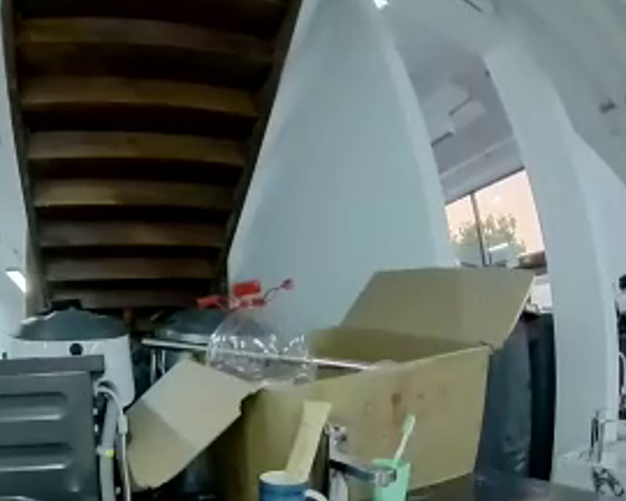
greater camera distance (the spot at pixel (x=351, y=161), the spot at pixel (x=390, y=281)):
the spot at pixel (x=351, y=161)
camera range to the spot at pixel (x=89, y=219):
186 centimetres
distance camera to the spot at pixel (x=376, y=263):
137 centimetres
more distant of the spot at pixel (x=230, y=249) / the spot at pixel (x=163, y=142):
the spot at pixel (x=230, y=249)
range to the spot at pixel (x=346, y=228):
153 centimetres
